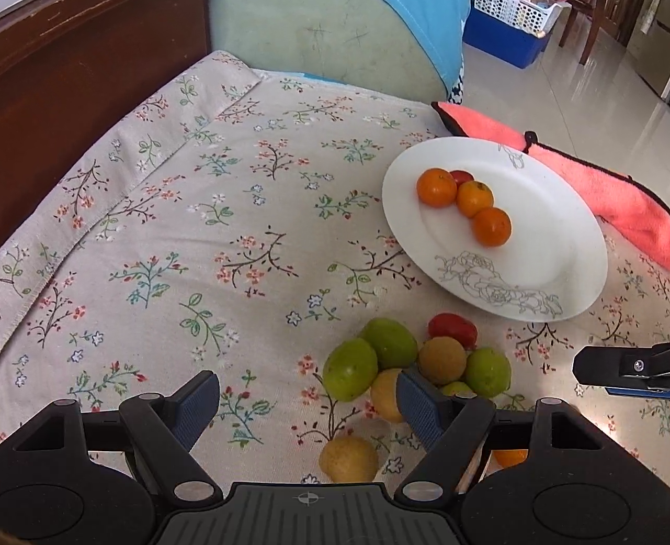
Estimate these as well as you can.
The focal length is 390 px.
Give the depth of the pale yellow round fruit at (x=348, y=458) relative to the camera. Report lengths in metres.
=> 0.170 metres.
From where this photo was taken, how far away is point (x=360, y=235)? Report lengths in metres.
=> 0.285 metres.
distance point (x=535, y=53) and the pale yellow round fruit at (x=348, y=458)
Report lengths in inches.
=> 76.2 inches.
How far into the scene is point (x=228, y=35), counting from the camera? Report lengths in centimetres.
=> 43.1 centimetres.
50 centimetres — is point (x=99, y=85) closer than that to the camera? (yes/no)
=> Yes.
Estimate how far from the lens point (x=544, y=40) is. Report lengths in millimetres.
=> 1367 millimetres.
